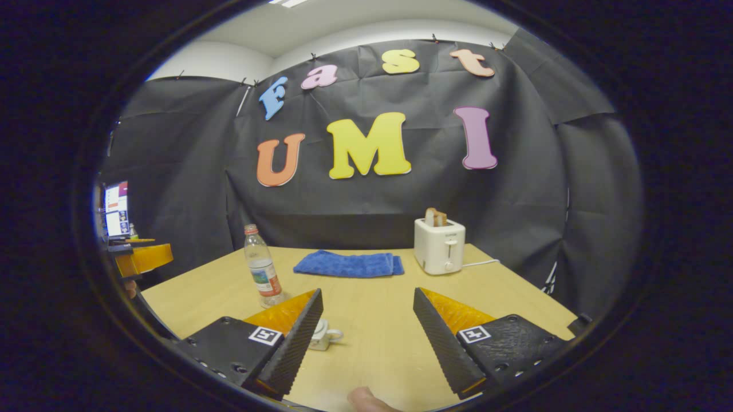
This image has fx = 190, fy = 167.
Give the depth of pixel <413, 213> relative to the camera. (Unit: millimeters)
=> 769 millimeters
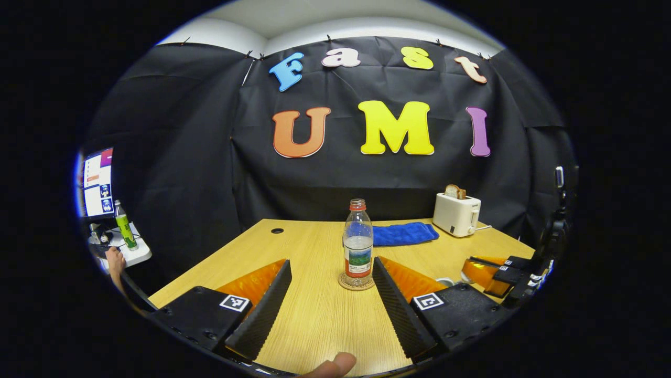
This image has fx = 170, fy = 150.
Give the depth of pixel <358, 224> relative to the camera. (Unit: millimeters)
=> 281 millimeters
